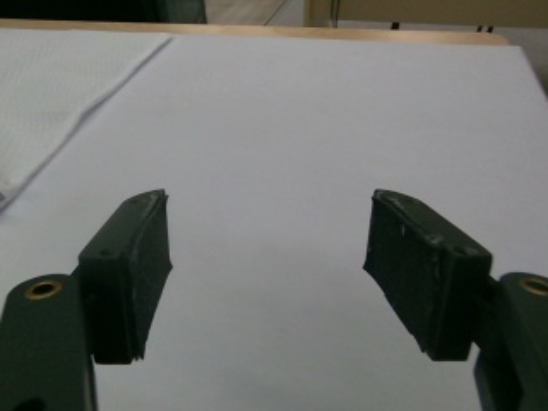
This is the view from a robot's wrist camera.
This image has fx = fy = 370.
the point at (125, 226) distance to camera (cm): 7.9
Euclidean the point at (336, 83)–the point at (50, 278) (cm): 29.5
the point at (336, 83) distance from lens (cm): 32.1
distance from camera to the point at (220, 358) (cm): 15.6
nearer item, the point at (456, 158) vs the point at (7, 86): point at (456, 158)
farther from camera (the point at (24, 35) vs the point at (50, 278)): point at (24, 35)
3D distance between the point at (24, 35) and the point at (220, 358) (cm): 55.3
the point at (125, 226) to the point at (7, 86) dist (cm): 40.2
